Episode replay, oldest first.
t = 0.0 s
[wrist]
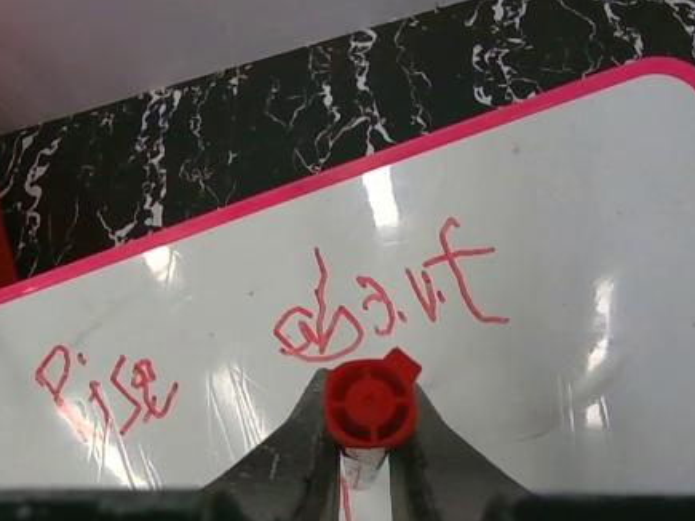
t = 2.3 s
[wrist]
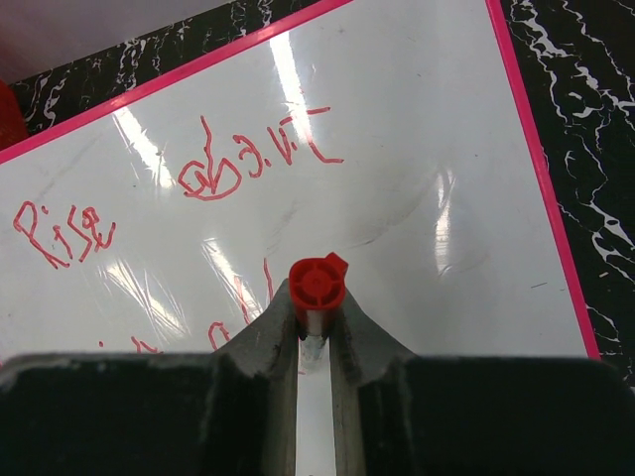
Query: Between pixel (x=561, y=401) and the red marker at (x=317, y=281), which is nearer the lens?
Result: pixel (x=561, y=401)
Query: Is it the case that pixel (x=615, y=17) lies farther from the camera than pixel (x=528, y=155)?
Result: yes
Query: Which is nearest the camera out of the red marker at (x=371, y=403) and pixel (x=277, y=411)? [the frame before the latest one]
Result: the red marker at (x=371, y=403)
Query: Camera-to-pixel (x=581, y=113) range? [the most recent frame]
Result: 33.6 centimeters
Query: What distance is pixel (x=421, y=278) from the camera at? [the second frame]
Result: 21.7 centimeters
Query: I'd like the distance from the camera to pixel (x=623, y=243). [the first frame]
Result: 23.0 centimeters
